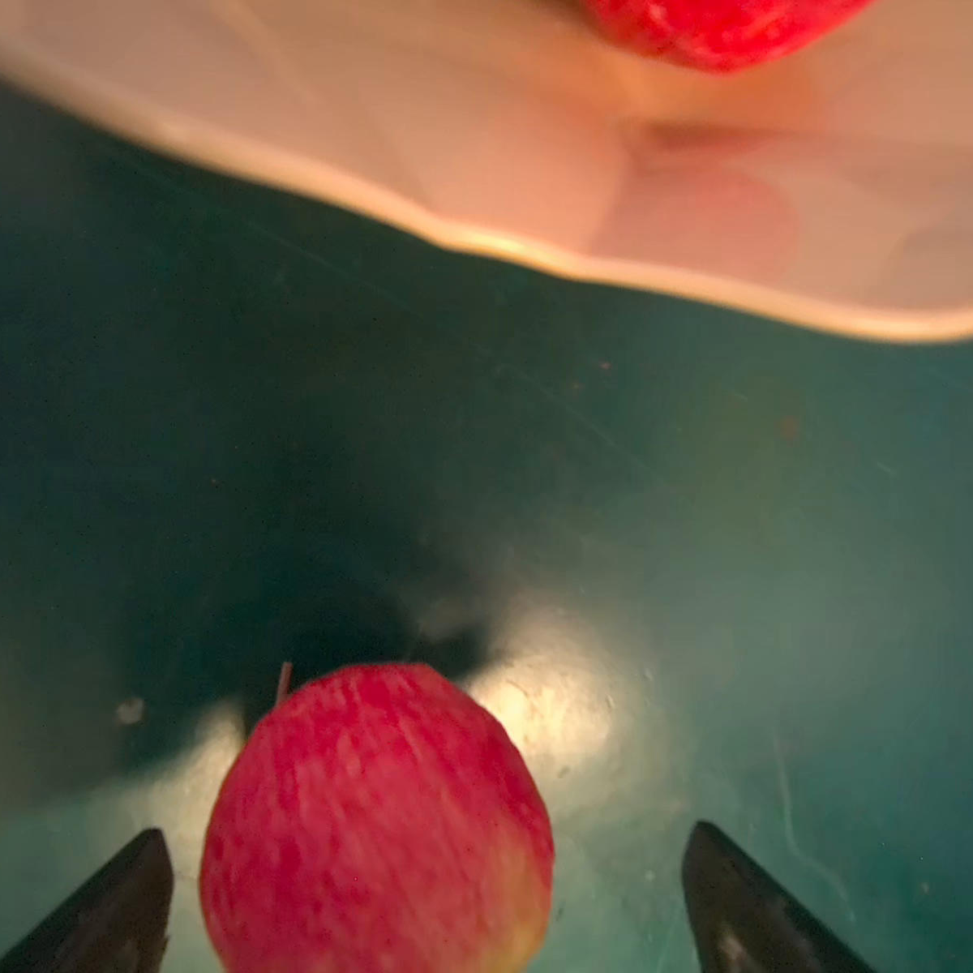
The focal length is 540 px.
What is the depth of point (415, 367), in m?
0.115
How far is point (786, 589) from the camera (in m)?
0.147
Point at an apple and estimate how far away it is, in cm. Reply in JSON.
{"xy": [377, 820], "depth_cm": 8.1}
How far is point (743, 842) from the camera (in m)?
0.158
